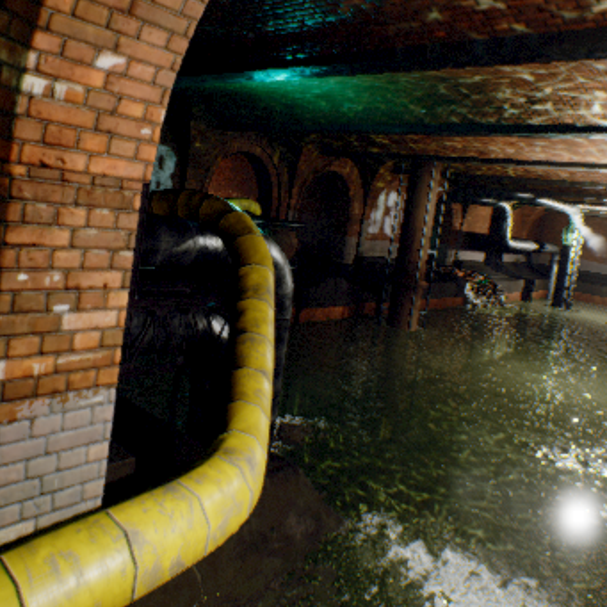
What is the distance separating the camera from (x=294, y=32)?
669 cm

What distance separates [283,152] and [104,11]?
57.6 feet

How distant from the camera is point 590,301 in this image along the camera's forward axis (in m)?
40.9

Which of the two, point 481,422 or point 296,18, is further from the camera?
point 481,422

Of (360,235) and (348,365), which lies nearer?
(348,365)

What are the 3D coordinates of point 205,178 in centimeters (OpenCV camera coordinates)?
(-300, -382, 1667)

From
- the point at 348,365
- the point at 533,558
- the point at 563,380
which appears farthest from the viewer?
the point at 563,380

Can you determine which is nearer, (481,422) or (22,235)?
(22,235)

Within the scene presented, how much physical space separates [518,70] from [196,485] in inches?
299

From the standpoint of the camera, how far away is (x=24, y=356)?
2.29 m

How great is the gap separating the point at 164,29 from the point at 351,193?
2158 centimetres

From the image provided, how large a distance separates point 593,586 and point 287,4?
1427 centimetres

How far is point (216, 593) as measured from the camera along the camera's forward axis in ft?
12.3

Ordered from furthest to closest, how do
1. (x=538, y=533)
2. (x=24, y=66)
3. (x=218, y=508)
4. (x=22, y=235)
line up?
(x=538, y=533)
(x=218, y=508)
(x=22, y=235)
(x=24, y=66)

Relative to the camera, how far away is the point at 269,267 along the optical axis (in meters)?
5.90

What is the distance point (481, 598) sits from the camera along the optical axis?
1380 centimetres

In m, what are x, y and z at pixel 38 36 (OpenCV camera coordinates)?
(-0.99, -1.00, 1.88)

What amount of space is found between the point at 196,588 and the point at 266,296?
2.60m

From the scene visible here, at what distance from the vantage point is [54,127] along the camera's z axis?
6.86 ft

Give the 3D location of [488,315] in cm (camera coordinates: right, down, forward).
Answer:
(924, 33, 3192)

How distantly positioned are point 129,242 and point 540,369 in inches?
1436

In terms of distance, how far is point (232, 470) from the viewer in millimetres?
3427

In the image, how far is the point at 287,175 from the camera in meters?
19.7
